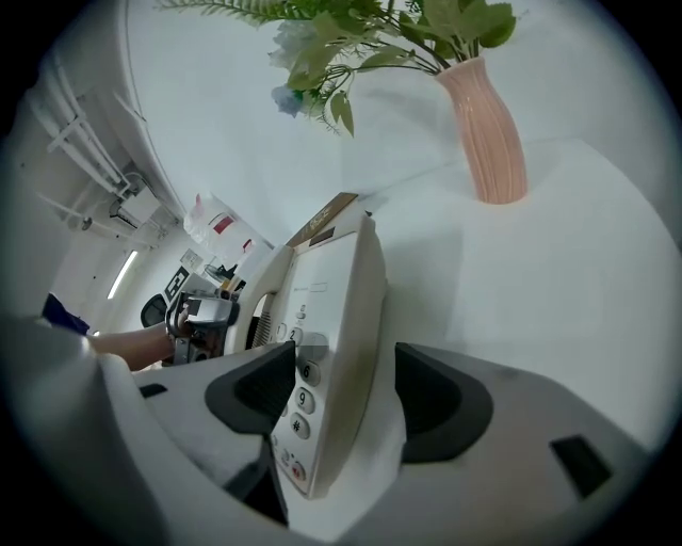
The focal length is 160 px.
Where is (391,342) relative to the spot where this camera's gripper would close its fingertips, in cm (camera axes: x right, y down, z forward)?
(4.8, 0.8, 1.5)

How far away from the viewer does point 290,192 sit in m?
0.493

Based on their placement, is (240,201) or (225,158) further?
(240,201)

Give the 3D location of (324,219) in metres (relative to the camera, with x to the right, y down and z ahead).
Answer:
(-0.033, -0.096, 0.306)

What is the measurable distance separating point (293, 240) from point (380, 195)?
22.6 centimetres

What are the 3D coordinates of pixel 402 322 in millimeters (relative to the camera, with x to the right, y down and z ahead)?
(51, 45, 126)

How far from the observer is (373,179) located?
32.2cm

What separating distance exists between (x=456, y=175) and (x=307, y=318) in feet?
0.890

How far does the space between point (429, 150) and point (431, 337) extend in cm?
28.6

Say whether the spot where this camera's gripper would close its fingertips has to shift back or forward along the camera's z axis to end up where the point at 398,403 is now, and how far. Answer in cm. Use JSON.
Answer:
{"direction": "back", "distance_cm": 1.9}

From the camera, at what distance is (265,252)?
1.016 metres

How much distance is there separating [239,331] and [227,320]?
0.63 inches

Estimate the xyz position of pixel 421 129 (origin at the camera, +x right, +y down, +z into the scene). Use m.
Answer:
(0.128, -0.222, 0.195)

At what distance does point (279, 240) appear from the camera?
0.902 metres

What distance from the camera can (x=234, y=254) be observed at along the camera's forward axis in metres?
0.955

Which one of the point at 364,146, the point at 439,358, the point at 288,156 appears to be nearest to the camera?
the point at 439,358

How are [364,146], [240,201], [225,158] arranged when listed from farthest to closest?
[240,201]
[225,158]
[364,146]

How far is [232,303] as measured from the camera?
147 millimetres

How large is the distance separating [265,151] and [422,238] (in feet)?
1.583

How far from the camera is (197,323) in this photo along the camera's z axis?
14.0cm

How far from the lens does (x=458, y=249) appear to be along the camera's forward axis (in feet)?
0.423

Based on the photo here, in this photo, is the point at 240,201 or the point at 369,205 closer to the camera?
the point at 369,205

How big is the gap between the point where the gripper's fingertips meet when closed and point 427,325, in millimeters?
73

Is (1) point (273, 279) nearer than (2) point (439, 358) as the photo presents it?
No

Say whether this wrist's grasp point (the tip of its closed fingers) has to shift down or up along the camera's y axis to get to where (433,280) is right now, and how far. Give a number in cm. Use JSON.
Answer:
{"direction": "up", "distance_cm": 4.2}

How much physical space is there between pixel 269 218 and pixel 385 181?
614 mm

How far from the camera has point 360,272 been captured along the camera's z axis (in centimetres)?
9.6
